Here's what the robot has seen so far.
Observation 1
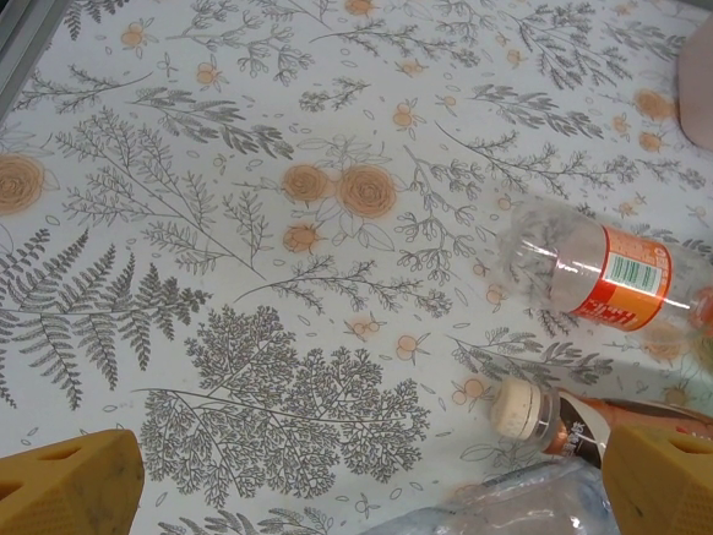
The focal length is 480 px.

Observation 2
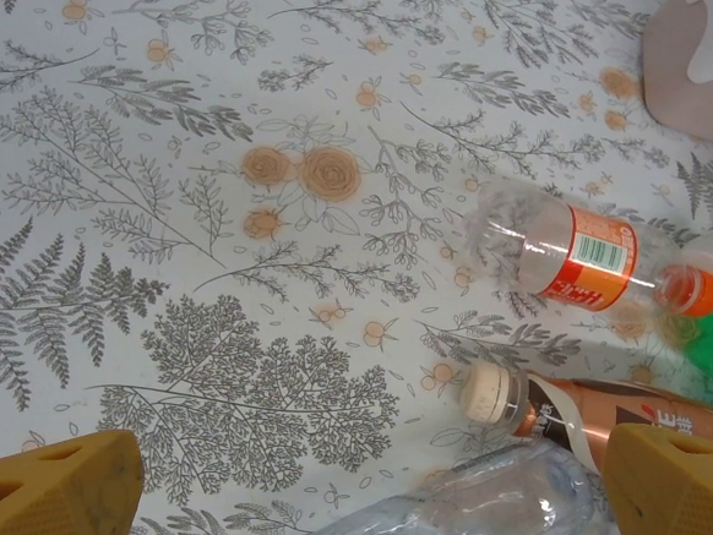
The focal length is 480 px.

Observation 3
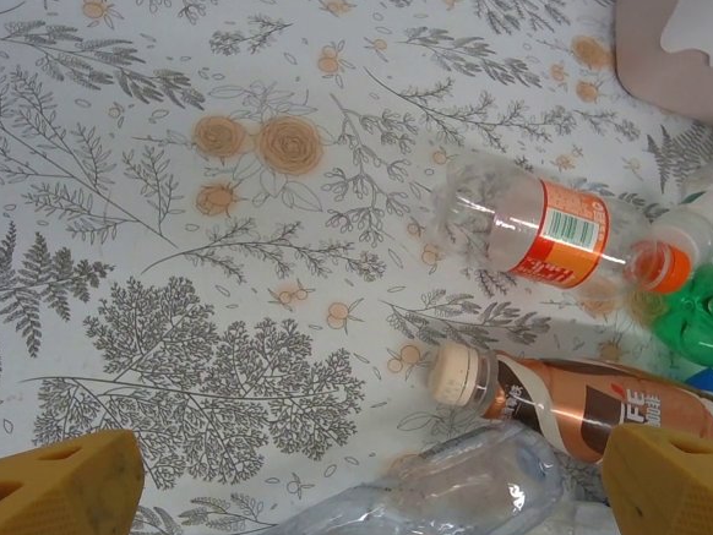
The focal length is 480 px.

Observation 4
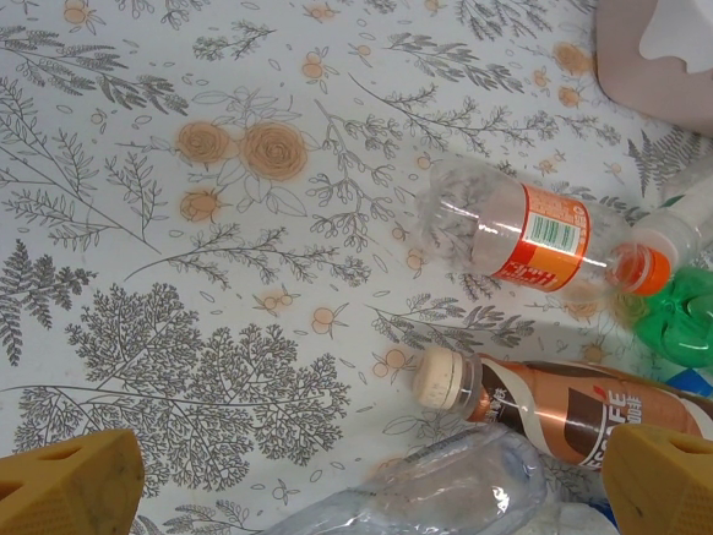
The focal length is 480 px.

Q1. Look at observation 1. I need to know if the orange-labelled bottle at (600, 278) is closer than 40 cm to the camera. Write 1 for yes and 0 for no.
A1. 1

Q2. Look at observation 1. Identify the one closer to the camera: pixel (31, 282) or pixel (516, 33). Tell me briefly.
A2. Going with pixel (31, 282).

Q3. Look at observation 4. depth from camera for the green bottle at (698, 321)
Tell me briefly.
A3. Close to 28.5 cm.

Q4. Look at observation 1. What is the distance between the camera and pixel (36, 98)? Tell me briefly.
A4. It's 30.9 cm away.

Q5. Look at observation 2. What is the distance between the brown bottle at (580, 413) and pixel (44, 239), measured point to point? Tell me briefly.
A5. Roughly 30.4 cm.

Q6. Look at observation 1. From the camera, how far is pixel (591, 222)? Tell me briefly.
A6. 28.0 cm from the camera.

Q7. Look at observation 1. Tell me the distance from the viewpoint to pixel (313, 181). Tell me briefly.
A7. Depth: 31.9 cm.

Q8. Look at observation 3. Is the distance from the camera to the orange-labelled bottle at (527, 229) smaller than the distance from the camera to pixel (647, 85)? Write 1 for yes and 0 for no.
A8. 1

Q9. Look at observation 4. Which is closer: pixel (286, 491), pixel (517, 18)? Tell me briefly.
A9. Pixel (286, 491), it seems.

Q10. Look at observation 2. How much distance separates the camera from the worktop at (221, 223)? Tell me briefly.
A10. Its depth is about 28.8 cm.

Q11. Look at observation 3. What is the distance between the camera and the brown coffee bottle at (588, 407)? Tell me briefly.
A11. Roughly 24.0 cm.

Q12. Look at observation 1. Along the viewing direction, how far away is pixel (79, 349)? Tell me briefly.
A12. The camera is 26.3 cm from pixel (79, 349).

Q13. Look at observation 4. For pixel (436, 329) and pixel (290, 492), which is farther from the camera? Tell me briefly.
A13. Pixel (436, 329).

